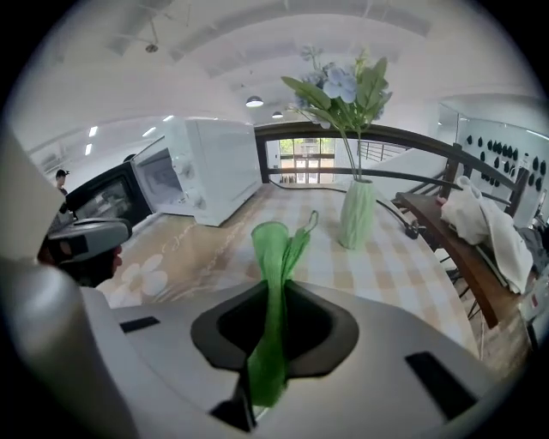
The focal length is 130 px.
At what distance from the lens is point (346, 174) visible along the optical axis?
61.2cm

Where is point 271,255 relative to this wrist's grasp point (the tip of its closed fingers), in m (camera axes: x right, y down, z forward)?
(0.002, -0.020, 0.001)

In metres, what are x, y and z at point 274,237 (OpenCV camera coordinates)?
(-0.002, 0.018, 0.116)

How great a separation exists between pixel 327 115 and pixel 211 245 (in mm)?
327

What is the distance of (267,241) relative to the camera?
11.6 centimetres

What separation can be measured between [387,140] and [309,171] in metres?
0.43

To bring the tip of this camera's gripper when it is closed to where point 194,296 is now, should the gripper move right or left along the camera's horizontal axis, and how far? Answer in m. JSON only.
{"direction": "left", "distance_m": 0.125}

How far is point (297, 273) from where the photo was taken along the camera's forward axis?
19.7 centimetres

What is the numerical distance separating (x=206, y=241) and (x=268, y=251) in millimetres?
238

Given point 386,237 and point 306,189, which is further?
point 306,189

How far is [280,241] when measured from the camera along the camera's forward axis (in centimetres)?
11.4

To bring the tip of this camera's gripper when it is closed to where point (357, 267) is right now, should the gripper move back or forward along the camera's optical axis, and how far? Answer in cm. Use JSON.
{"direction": "forward", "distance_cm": 8.2}

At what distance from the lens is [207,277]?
0.20m

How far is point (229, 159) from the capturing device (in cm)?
31.3

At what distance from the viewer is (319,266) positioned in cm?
20.4

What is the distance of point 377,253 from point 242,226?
0.30 m

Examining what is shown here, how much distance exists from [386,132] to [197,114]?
423.0 centimetres

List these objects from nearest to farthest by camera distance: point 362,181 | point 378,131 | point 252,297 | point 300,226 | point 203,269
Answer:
point 252,297 < point 362,181 < point 203,269 < point 300,226 < point 378,131

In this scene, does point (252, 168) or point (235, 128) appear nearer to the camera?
point (235, 128)

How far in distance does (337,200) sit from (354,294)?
0.31 m

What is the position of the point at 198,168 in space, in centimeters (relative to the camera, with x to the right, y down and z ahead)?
(-15.8, -9.9, 22.8)

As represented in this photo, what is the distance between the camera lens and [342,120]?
0.470 ft

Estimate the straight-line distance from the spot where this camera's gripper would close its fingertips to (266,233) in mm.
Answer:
41

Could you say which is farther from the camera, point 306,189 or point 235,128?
point 306,189

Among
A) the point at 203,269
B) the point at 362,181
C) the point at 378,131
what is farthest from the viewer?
the point at 378,131

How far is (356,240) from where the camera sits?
8.13 inches

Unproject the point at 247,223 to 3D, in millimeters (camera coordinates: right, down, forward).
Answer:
(-78, 15, 333)
